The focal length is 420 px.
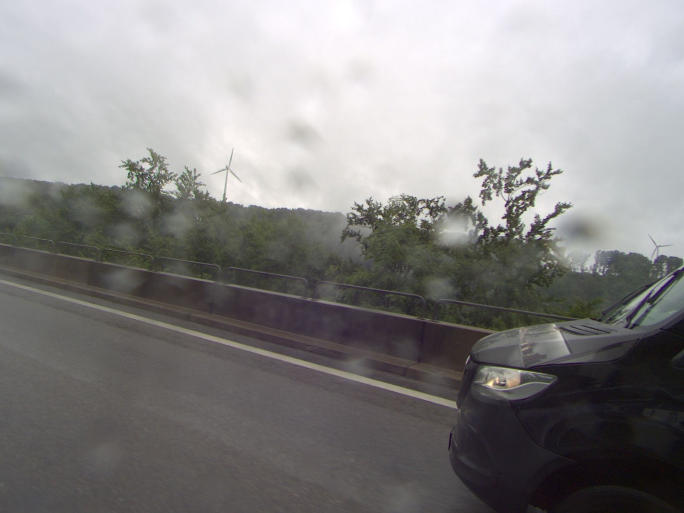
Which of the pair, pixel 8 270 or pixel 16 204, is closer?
pixel 8 270

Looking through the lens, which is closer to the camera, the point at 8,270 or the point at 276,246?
the point at 8,270

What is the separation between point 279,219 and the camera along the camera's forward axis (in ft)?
62.8

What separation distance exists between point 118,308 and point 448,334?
286 inches

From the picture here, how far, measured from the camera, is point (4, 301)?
27.7 feet

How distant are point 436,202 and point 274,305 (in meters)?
11.7

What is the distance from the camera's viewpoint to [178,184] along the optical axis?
25.4m

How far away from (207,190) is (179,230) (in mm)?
7344

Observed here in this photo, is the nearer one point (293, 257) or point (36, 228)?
point (293, 257)

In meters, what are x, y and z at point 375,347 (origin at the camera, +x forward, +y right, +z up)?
(7.65, 0.59, -1.59)

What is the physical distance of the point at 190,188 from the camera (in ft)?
79.4

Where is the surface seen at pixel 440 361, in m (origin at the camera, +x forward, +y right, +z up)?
(7.05, 1.62, -1.67)

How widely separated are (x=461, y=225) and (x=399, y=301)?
675 cm

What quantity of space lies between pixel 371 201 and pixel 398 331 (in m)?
12.9

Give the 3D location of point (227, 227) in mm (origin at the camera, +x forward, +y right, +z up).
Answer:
(26472, -7274, 1774)

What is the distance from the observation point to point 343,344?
793cm

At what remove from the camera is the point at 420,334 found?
7.33m

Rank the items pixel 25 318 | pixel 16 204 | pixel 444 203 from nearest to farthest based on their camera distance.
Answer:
pixel 25 318
pixel 444 203
pixel 16 204

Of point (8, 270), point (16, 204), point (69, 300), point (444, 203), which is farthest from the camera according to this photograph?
point (16, 204)

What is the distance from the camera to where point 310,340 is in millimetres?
8109

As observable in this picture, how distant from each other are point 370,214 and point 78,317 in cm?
1244

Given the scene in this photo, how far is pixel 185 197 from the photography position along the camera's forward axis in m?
24.6

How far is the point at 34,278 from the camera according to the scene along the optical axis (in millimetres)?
12147
